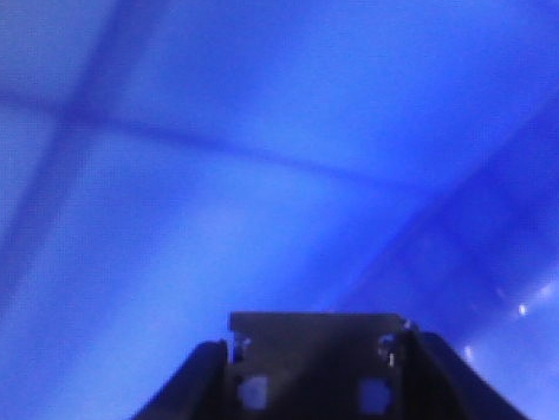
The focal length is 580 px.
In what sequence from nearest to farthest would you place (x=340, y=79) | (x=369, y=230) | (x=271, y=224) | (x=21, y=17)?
(x=21, y=17), (x=340, y=79), (x=271, y=224), (x=369, y=230)

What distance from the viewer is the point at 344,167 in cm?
16.7

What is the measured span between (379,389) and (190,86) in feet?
0.240

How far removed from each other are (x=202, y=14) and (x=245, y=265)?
0.091 meters

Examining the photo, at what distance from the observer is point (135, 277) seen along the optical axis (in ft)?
0.559

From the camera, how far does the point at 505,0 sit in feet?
0.463

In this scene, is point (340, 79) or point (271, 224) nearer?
point (340, 79)

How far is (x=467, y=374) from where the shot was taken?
9.3cm

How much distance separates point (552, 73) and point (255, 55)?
96 mm

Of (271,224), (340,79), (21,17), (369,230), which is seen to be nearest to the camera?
(21,17)

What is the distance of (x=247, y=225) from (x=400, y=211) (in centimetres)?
5.7

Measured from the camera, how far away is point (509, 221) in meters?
0.187

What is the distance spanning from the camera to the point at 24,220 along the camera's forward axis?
0.453 ft

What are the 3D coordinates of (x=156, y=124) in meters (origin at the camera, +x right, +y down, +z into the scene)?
(-0.027, -0.019, 0.131)

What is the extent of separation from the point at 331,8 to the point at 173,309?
11.0 centimetres

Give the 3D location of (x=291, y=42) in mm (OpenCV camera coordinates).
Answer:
(3, -36, 128)

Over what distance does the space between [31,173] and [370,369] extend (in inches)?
3.25

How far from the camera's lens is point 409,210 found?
7.83 inches

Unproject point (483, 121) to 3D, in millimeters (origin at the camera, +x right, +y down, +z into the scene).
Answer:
(62, -27, 175)

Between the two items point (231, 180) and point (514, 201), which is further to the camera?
point (514, 201)

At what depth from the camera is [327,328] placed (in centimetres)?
10.5

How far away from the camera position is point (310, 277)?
0.686 feet

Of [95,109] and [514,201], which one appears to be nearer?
[95,109]
